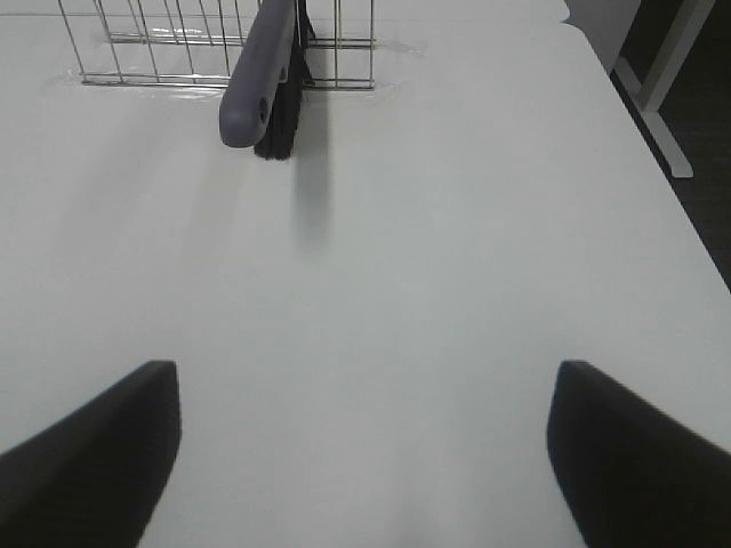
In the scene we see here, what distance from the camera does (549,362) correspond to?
1.293ft

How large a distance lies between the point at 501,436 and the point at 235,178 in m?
0.306

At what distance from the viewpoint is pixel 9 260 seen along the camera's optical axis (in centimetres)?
43.6

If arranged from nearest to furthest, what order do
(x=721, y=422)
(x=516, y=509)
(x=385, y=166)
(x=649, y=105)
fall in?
1. (x=516, y=509)
2. (x=721, y=422)
3. (x=385, y=166)
4. (x=649, y=105)

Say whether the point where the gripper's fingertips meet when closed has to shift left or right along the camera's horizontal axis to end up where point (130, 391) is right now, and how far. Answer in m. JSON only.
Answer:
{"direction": "left", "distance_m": 0.041}

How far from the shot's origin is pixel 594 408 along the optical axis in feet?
0.333

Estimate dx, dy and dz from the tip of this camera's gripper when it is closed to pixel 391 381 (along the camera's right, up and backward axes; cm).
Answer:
(1.7, -5.4, -26.0)

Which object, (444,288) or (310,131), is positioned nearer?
(444,288)

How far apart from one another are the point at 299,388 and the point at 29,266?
231mm

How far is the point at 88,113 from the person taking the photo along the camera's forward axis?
1.817 feet

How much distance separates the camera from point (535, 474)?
0.344 m

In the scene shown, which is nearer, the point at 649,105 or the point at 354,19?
the point at 354,19

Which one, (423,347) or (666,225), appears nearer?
(423,347)

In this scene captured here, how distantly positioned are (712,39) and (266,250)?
7.426ft

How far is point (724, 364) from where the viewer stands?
1.307 feet

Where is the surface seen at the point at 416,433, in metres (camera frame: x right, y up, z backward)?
(0.032, -0.112, -0.358)

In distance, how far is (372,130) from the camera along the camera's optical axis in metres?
0.554

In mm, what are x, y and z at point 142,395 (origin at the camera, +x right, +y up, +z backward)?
(-39, -25, -100)

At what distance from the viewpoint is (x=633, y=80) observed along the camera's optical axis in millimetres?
1822

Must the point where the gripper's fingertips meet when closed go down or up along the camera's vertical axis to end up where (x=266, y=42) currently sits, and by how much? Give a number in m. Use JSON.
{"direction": "up", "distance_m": 0.183}

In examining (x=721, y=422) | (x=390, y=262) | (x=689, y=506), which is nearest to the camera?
(x=689, y=506)

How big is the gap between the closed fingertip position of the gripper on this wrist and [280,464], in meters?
0.248

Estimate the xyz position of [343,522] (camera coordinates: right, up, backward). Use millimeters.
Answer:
(-13, -151, -324)

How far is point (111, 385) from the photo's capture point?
374 mm

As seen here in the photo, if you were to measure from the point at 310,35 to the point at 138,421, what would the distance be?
624 millimetres

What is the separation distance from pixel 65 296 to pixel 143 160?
0.152 metres

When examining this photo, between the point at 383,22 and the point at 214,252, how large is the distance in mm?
391
